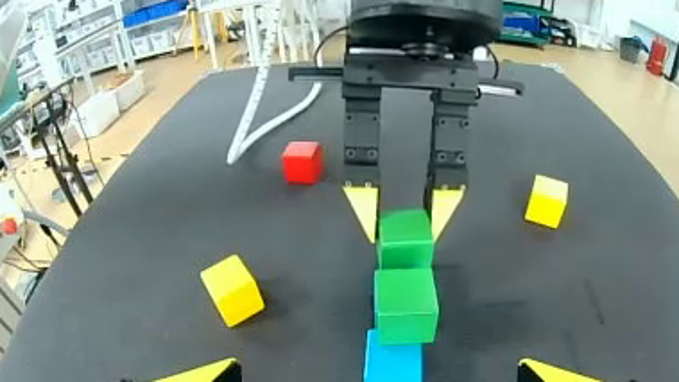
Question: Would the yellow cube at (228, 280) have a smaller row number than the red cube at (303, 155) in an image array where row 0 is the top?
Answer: no

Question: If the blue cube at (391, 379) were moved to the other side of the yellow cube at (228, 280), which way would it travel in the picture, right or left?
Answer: left

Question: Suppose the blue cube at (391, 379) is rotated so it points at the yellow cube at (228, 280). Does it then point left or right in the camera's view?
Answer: left

